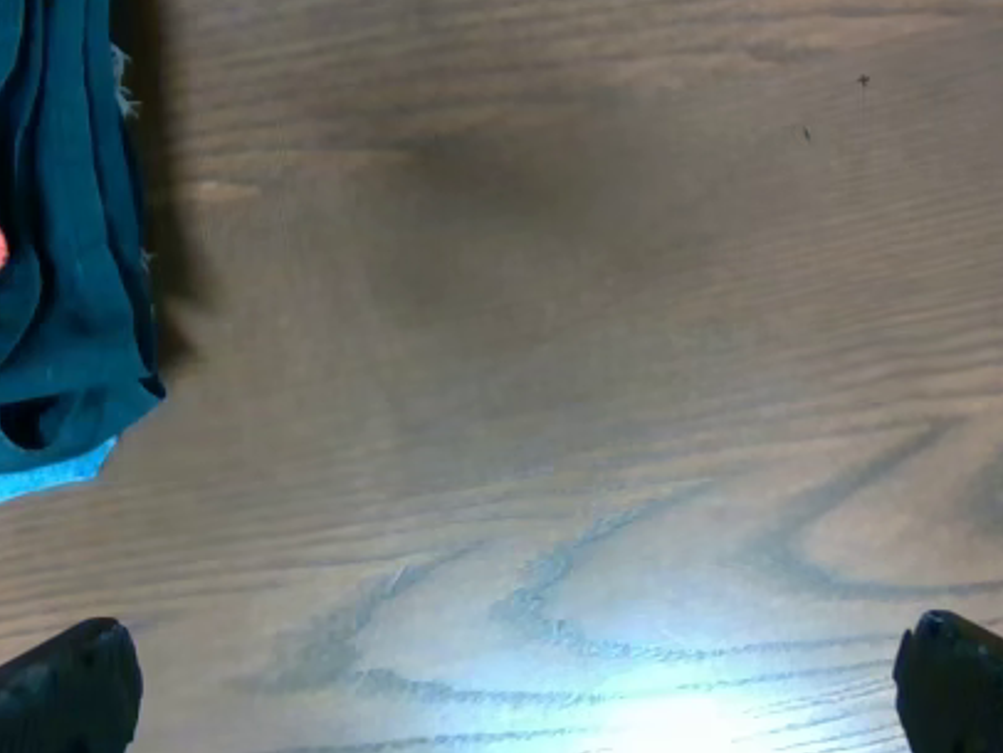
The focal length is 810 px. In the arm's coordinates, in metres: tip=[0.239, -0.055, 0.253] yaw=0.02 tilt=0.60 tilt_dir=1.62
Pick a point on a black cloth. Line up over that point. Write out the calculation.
Black cloth: at (1, 386)
Spot straight below the gripper: (528, 534)
Offset right in the image ≈ -0.183 m
Offset up in the image ≈ 0.053 m
Image right, in the arm's axes = (cos(yaw), sin(yaw)) = (cos(0.02), sin(0.02)) = (1.000, 0.020)
Image up, in the arm's axes = (-sin(yaw), cos(yaw)) = (-0.020, 1.000)
Move = offset right × image right + offset up × image up = -0.183 × (1.000, 0.020) + 0.053 × (-0.020, 1.000) = (-0.184, 0.049) m
Target = tip + move = (0.239, -0.055) + (-0.184, 0.049) = (0.055, -0.006) m
Distance to move = √((-0.184)² + 0.049²) = 0.190 m
Lined up already (within 0.02 m)? 0.190 ≥ 0.02, so no
